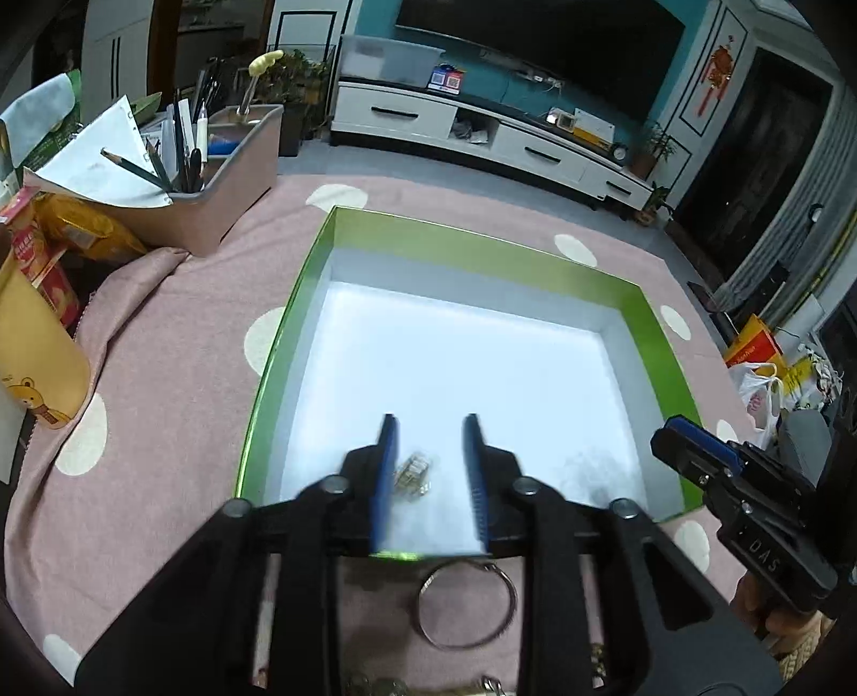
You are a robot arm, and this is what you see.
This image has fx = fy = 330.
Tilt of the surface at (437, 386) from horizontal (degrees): 1
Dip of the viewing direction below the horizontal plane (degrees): 51
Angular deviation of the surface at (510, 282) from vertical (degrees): 1
